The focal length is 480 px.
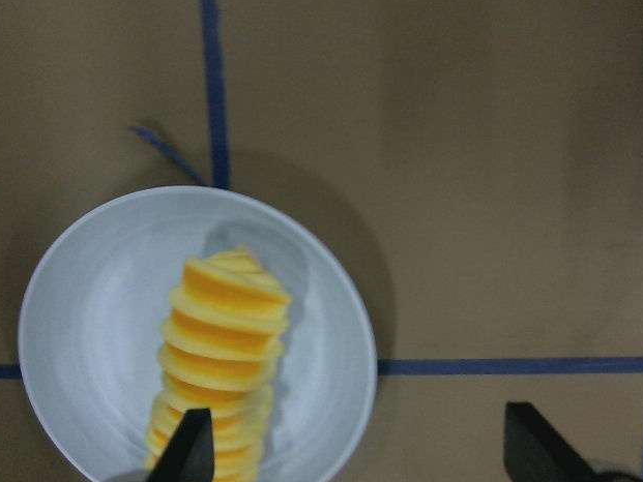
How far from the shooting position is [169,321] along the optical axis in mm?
237

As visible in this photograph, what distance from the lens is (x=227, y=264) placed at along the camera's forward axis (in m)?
0.24

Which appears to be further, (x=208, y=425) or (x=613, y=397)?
(x=613, y=397)

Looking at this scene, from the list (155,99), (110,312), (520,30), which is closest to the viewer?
(520,30)

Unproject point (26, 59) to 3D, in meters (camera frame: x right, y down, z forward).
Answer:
(-0.158, -0.097, 0.256)

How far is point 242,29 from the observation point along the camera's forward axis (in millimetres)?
242

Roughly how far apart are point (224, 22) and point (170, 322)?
6.00 inches

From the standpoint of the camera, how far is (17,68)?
0.843 feet

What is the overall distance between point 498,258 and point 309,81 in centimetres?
13.6

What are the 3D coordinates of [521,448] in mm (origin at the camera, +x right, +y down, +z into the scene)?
(55, 58, 133)

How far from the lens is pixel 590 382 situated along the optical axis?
26.8cm

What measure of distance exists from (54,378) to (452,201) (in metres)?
0.24

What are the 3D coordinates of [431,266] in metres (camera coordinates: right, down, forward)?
(0.059, 0.014, 0.261)

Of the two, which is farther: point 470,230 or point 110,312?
point 110,312

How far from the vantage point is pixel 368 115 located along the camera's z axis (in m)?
0.25

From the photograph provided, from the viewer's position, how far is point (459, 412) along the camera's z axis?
27.9 centimetres

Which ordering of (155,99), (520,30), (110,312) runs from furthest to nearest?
(110,312) > (155,99) > (520,30)

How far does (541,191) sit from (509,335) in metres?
0.08

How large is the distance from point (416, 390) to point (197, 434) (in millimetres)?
177

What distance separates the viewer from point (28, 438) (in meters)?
0.31

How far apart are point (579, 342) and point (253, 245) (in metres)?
0.19

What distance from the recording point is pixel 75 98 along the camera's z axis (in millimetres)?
258
